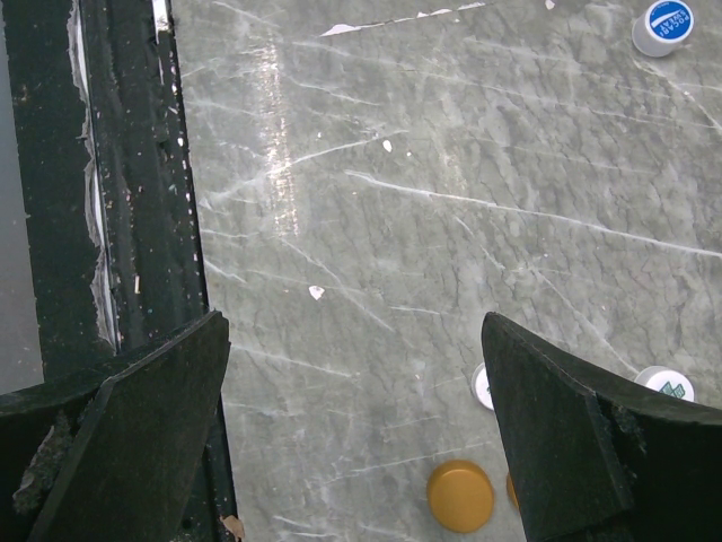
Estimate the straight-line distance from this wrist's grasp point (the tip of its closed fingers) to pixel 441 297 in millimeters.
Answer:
143

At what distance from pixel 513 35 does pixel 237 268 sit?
239 mm

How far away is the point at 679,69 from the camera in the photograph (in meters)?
0.282

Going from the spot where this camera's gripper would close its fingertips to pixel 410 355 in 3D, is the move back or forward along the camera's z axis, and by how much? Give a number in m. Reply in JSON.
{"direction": "forward", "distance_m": 0.133}

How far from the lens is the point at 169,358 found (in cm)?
10.7

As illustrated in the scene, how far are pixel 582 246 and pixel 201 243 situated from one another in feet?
0.812

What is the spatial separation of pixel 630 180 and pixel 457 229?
0.374ft

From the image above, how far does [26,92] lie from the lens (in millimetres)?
306

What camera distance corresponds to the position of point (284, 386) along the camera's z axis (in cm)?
28.6

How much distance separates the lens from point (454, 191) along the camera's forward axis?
0.287 m

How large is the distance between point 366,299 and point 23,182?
0.250 metres

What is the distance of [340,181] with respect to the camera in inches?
11.49

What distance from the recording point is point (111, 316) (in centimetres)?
29.2

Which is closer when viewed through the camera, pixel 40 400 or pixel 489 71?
pixel 40 400

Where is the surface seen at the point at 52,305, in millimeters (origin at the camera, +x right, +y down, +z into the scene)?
(-213, 25, 295)

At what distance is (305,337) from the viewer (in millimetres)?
287

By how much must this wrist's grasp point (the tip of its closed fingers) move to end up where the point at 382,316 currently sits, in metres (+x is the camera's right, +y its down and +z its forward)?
(0.014, 0.012, 0.135)

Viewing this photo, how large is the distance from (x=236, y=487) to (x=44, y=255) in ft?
0.661

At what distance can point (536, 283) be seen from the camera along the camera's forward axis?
279 mm

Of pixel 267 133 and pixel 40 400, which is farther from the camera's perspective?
pixel 267 133

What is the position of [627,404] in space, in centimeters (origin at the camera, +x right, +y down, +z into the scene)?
(4.2, 2.2, 7.2)

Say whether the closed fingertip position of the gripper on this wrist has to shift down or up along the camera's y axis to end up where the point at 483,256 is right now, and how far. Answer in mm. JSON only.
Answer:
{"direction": "up", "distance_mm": 26}

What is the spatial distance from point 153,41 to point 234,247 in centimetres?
15.7

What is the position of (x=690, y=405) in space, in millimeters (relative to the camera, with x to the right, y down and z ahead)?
(55, 23, 74)
